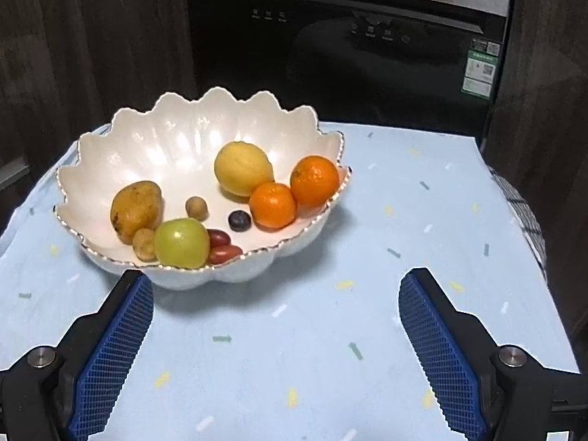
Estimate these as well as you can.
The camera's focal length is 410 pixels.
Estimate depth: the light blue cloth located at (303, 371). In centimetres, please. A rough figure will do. 26 centimetres.
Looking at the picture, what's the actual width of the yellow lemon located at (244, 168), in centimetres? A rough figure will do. 5 centimetres.
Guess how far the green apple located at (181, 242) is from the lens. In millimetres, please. 312 millimetres.
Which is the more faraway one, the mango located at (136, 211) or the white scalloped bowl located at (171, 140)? The white scalloped bowl.
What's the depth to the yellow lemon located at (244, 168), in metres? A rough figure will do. 0.38 metres.
